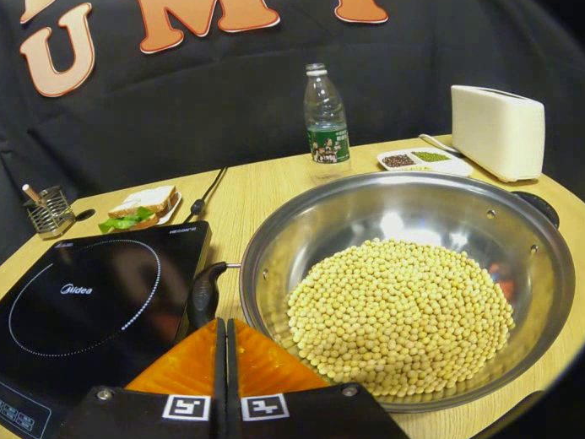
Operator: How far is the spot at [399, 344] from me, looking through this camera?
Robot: About 177 millimetres.
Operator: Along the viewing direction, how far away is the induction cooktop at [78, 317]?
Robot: About 170 millimetres.
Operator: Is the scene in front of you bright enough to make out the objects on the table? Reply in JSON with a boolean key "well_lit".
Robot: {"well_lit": true}
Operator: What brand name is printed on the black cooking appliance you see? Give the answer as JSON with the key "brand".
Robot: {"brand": "Midea"}
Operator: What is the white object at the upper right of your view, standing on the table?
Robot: It looks like a white toaster.
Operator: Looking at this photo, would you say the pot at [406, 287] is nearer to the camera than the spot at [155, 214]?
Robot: Yes.
